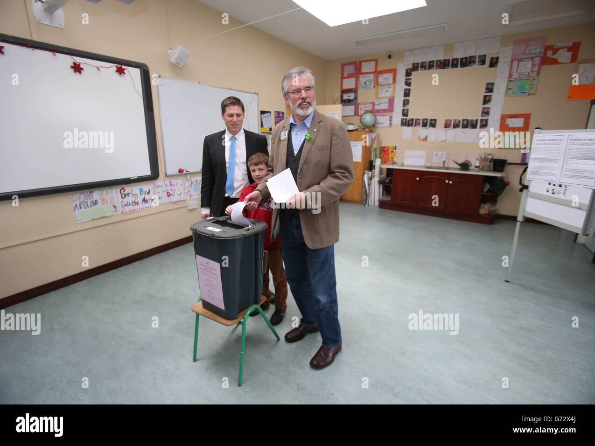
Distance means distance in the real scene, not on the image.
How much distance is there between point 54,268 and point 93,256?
1.02 feet

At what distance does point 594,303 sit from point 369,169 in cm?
411

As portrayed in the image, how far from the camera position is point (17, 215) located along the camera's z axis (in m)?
2.34

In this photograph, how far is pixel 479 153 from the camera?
504cm

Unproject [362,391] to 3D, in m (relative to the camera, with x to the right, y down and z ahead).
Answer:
(0.36, 0.93, 1.58)

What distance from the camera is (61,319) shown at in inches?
86.3

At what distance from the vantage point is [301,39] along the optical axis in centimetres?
482

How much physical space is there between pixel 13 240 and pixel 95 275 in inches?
28.2

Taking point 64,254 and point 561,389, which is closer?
point 561,389

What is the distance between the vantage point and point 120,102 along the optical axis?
2.83 m

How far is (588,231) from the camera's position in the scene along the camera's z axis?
2103 mm

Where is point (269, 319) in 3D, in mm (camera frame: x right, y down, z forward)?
(-219, 746, 2204)

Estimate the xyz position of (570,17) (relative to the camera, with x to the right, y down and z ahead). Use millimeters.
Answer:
(3598, -2715, 3793)

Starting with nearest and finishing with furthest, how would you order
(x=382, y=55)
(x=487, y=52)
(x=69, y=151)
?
(x=69, y=151) → (x=487, y=52) → (x=382, y=55)

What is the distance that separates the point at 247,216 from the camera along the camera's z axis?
1.95 m

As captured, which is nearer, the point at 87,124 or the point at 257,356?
the point at 257,356

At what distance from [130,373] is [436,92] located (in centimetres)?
601

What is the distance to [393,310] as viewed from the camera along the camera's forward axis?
235 centimetres

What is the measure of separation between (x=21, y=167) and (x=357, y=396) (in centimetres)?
300

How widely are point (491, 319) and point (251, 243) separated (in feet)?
6.53

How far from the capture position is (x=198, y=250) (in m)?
1.58

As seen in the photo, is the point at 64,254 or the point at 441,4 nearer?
the point at 64,254

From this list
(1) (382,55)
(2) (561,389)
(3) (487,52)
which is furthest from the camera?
(1) (382,55)
